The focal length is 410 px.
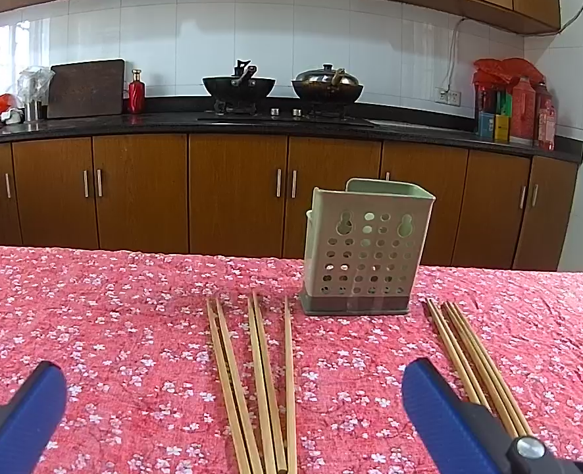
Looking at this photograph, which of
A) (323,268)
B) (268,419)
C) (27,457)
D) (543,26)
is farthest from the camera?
(543,26)

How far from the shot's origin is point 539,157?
1.706 m

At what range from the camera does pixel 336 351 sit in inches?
15.47

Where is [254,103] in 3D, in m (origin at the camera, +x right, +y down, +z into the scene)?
(-0.153, -0.589, 1.719)

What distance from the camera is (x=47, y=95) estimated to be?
177.1cm

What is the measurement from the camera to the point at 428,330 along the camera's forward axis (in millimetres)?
444

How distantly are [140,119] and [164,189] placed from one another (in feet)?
1.158

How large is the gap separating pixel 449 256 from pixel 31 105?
7.377 feet

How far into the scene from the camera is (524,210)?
70.30 inches

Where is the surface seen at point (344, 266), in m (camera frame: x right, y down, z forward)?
(0.059, 0.032, 0.448)

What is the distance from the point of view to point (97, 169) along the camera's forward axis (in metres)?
1.464

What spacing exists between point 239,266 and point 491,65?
7.144 ft

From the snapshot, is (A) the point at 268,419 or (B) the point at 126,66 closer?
(A) the point at 268,419

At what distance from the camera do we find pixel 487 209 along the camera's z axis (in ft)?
5.761

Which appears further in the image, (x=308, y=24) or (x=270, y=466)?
(x=308, y=24)

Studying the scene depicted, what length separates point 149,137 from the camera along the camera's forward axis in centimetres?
145.9

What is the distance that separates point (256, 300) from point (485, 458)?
41.2 cm

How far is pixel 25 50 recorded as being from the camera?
1.737 meters

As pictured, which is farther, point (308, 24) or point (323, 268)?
point (308, 24)

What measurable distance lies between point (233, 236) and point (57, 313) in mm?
1242

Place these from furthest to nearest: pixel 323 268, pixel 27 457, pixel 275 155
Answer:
pixel 275 155, pixel 323 268, pixel 27 457

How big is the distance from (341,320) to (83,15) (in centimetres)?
215.9

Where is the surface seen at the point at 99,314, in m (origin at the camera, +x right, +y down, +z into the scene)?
(-0.214, 0.086, 0.411)
